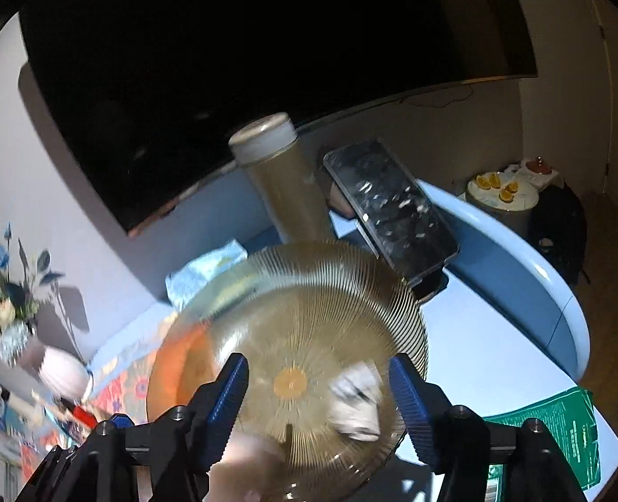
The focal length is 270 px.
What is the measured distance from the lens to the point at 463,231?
0.243m

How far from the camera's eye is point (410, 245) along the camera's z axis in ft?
0.805

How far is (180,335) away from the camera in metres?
0.279

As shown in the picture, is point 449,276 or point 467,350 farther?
point 449,276

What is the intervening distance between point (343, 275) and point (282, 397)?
0.145 m

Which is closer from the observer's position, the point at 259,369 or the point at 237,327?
the point at 259,369

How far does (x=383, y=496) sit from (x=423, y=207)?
26.9 centimetres

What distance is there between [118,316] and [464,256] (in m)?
0.607

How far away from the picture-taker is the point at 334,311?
0.971ft

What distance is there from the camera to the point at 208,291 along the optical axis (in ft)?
1.019

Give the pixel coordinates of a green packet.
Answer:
(551, 435)

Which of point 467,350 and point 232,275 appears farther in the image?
point 232,275

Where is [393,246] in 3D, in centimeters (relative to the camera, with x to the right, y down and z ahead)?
(7.9, -0.5, 24.7)

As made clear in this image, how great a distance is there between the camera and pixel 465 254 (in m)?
0.257

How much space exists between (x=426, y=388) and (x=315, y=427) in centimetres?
17.0

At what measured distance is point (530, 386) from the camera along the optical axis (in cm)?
15.6

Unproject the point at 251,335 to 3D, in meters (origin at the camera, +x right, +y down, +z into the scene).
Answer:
(-0.071, 0.101, 0.315)

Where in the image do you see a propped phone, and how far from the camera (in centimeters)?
[388, 214], 26.0 centimeters

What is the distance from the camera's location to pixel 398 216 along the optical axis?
0.845 feet
